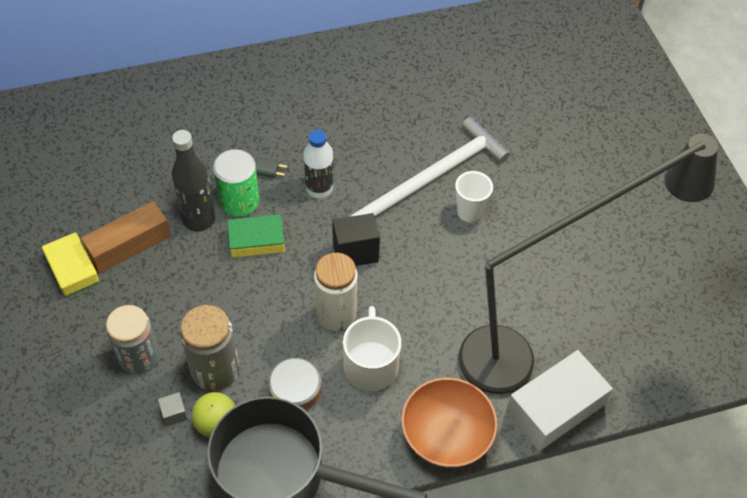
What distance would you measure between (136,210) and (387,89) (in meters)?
0.569

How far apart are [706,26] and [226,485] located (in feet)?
8.415

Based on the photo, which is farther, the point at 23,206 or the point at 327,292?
the point at 23,206

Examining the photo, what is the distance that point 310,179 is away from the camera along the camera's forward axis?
1841 mm

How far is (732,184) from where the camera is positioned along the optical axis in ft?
6.308

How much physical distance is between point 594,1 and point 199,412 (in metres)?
1.246

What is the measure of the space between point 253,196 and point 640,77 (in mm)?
839

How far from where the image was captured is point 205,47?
206.8 centimetres

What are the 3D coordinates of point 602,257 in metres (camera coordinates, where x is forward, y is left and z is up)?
(1.824, -0.413, -0.016)

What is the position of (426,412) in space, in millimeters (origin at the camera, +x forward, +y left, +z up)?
(1641, -85, -264)

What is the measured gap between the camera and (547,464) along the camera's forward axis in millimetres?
2561

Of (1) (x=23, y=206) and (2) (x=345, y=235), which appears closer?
(2) (x=345, y=235)

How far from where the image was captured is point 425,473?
159.3 cm

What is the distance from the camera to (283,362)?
65.15 inches

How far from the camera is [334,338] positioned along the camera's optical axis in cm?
172.2

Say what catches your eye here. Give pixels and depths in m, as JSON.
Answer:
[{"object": "jar", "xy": [209, 347], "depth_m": 1.541}, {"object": "bottle", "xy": [191, 185], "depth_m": 1.720}]

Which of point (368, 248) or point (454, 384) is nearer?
point (454, 384)

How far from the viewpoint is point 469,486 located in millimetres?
2525
